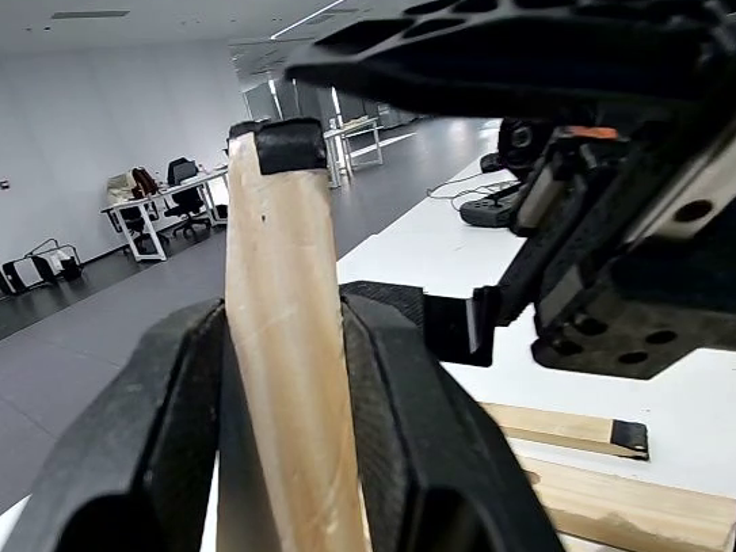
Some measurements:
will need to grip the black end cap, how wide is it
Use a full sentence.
To fit around the black end cap, the fingers should spread 1.7 centimeters.
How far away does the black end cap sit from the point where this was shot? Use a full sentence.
Relative to the camera, the black end cap sits at a depth of 10.1 centimeters.
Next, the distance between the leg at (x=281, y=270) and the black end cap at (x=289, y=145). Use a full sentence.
distance from the leg to the black end cap is roughly 3.2 centimeters
